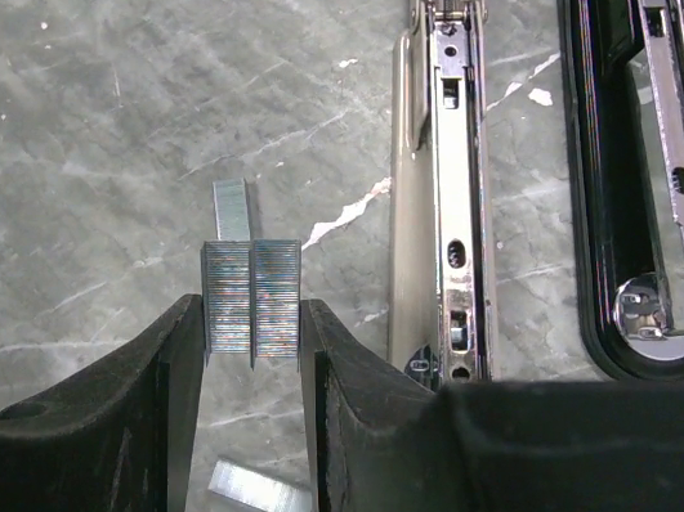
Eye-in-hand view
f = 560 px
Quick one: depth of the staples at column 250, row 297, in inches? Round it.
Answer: I'd estimate 6in.
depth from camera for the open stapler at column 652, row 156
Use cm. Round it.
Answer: I'd estimate 19cm.
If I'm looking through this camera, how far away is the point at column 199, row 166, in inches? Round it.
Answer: Roughly 8in.
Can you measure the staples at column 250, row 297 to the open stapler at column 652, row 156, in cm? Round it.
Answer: The distance is about 14cm.
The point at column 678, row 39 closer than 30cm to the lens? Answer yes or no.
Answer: yes
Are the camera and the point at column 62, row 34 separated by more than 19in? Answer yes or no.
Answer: no
